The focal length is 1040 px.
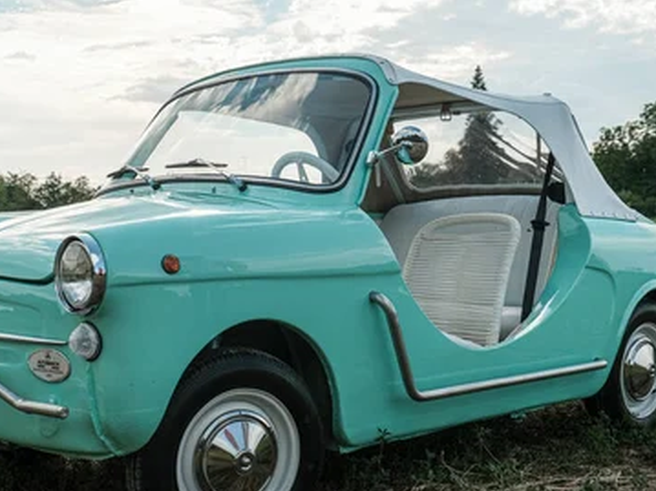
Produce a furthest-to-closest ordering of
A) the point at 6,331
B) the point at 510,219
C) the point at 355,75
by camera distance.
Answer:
the point at 510,219
the point at 355,75
the point at 6,331

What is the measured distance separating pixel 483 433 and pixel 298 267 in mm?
1934

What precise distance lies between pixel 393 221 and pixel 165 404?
272 centimetres

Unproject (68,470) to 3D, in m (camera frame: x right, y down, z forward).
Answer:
(-1.21, 1.05, 4.76)

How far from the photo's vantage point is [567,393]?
5373 mm

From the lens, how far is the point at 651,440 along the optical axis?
5548mm

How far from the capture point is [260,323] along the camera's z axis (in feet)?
13.1

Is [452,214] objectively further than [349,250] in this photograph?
Yes

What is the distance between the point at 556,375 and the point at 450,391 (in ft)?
2.95

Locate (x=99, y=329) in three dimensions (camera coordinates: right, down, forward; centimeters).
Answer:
(-75, 28, 335)

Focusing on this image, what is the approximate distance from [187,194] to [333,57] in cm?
96

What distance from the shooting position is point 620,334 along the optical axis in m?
5.65

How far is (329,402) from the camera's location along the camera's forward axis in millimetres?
4122

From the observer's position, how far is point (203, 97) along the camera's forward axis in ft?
16.7

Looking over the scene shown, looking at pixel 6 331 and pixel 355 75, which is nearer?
pixel 6 331

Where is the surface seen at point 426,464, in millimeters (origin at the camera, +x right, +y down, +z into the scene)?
(447, 998, 4752)

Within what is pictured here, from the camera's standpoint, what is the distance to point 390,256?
427 centimetres

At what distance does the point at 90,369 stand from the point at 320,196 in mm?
1350

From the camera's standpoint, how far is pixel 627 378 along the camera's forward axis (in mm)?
5907

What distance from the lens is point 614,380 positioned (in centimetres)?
582

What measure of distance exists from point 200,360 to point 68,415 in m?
0.51

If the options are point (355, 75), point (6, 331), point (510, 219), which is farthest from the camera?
point (510, 219)

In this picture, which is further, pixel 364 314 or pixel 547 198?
pixel 547 198
